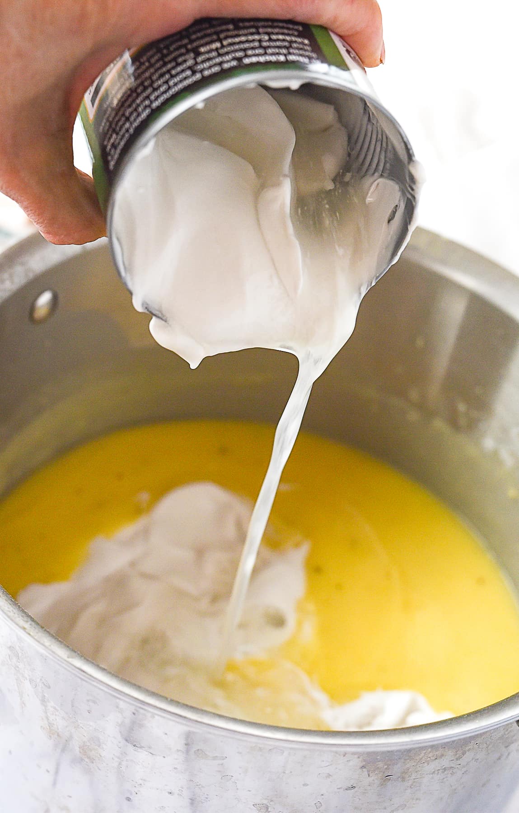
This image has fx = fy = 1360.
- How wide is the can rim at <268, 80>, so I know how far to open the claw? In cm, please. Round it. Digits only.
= 6
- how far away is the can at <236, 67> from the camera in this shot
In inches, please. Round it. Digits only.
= 13
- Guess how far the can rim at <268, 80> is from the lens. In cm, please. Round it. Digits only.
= 32
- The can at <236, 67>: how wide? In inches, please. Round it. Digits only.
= 3
